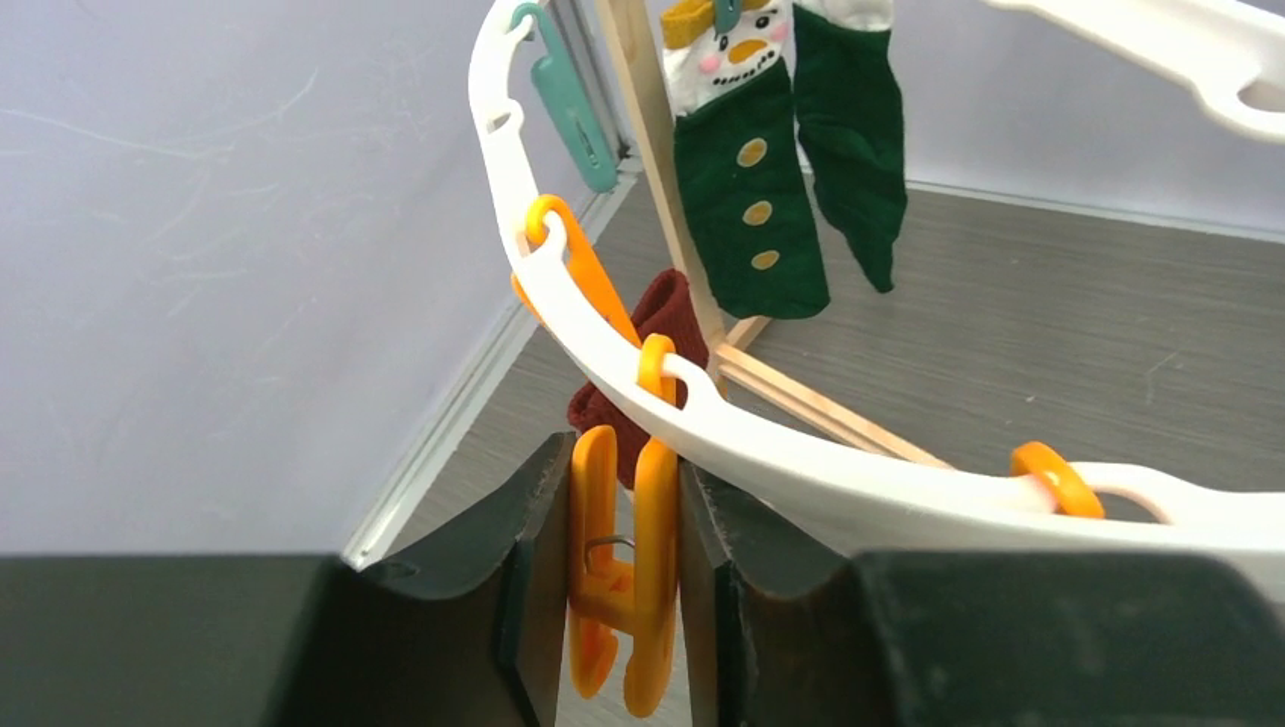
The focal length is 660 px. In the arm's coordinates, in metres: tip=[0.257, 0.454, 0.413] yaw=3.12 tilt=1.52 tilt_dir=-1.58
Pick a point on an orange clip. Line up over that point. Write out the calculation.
Orange clip: pixel (619, 608)
Spot straight below the gripper: (791, 721)
Error right in the image ≈ 0.002 m
Error up in the image ≈ -0.036 m (measured in the arm's xy plane; from this camera angle, the point appears above the landing spot)
Image right, in the arm's axes = (cos(yaw), sin(yaw)) = (cos(3.12), sin(3.12)) = (-1.000, 0.022)
Image up, in the arm's axes = (-sin(yaw), cos(yaw)) = (-0.022, -1.000)
Move = error right × image right + error up × image up = 0.002 × (-1.000, 0.022) + (-0.036) × (-0.022, -1.000) = (-0.001, 0.036) m
Goal = tip + move = (0.257, 0.454) + (-0.001, 0.036) = (0.256, 0.490) m
Distance to move = √((-0.001)² + 0.036²) = 0.036 m
Already lined up (within 0.02 m)? 0.036 ≥ 0.02, so no
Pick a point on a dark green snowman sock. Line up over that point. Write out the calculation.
Dark green snowman sock: pixel (749, 182)
Spot straight below the gripper: (791, 721)
Error right in the image ≈ 0.036 m (measured in the arm's xy plane; from this camera angle, the point appears left of the landing spot)
Error up in the image ≈ 0.262 m
Image right, in the arm's axes = (cos(yaw), sin(yaw)) = (cos(3.12), sin(3.12)) = (-1.000, 0.022)
Image up, in the arm's axes = (-sin(yaw), cos(yaw)) = (-0.022, -1.000)
Move = error right × image right + error up × image up = 0.036 × (-1.000, 0.022) + 0.262 × (-0.022, -1.000) = (-0.042, -0.261) m
Goal = tip + move = (0.257, 0.454) + (-0.042, -0.261) = (0.215, 0.193) m
Distance to move = √((-0.042)² + (-0.261)²) = 0.264 m
Already lined up (within 0.02 m)? 0.264 ≥ 0.02, so no
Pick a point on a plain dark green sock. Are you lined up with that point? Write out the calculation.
Plain dark green sock: pixel (856, 137)
Spot straight below the gripper: (791, 721)
Error right in the image ≈ 0.105 m
Error up in the image ≈ 0.280 m
Image right, in the arm's axes = (cos(yaw), sin(yaw)) = (cos(3.12), sin(3.12)) = (-1.000, 0.022)
Image up, in the arm's axes = (-sin(yaw), cos(yaw)) = (-0.022, -1.000)
Move = error right × image right + error up × image up = 0.105 × (-1.000, 0.022) + 0.280 × (-0.022, -1.000) = (-0.111, -0.278) m
Goal = tip + move = (0.257, 0.454) + (-0.111, -0.278) = (0.146, 0.176) m
Distance to move = √((-0.111)² + (-0.278)²) = 0.299 m
Lined up (within 0.02 m)? 0.299 ≥ 0.02, so no
